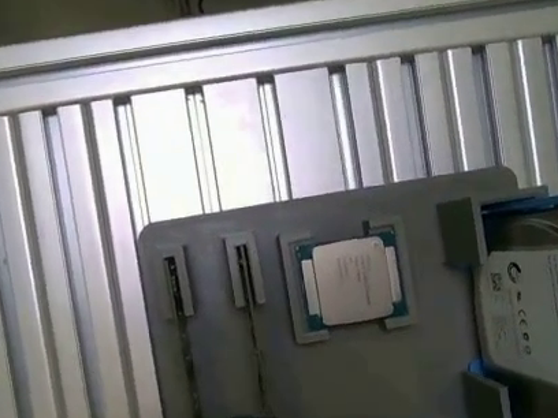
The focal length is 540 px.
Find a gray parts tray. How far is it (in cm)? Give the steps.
Pixel: (359, 392)
Endpoints: (156, 368), (473, 318)
Apparent size = √((473 - 156)² + (368 - 318)²) = 321 px
Real size ≈ 17.5 cm
Depth = focal length · real size / apparent size = 540 · 17.5 / 321 = 29.4 cm
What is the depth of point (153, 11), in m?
1.14
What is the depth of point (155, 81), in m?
0.29
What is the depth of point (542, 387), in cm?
24.0
